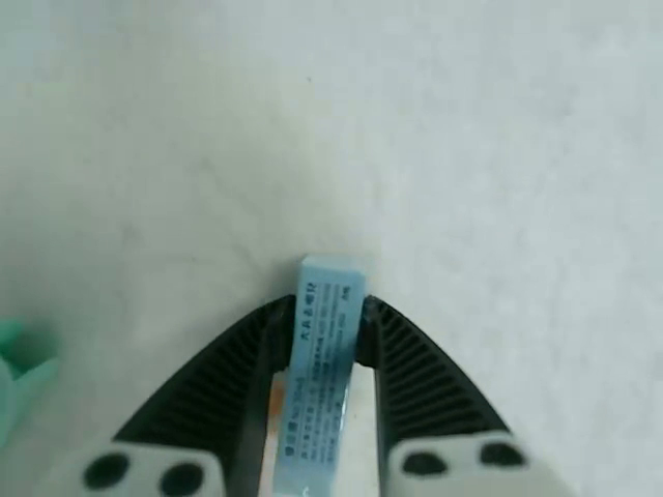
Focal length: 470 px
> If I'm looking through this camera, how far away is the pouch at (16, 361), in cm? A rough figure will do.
15 centimeters.
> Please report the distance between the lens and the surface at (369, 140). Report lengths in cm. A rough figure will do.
14 centimeters.
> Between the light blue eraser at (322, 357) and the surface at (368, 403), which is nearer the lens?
The light blue eraser at (322, 357).
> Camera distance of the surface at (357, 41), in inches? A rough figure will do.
5 inches.
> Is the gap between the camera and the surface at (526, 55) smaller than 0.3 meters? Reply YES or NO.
YES.
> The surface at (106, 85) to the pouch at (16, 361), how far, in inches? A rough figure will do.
4 inches.
